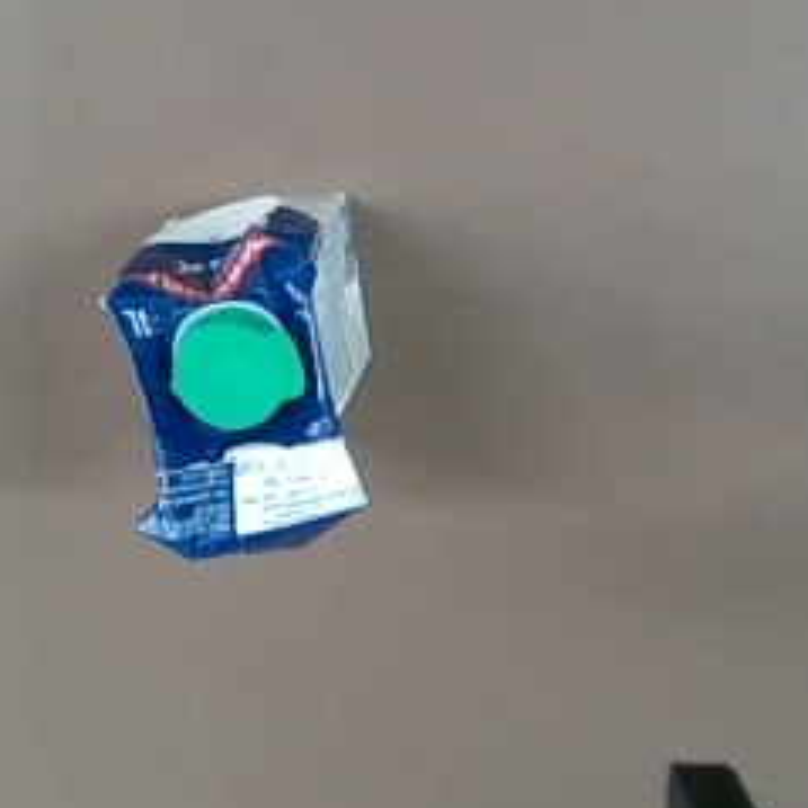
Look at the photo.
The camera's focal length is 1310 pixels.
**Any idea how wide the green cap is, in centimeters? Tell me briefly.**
About 3.3 cm.

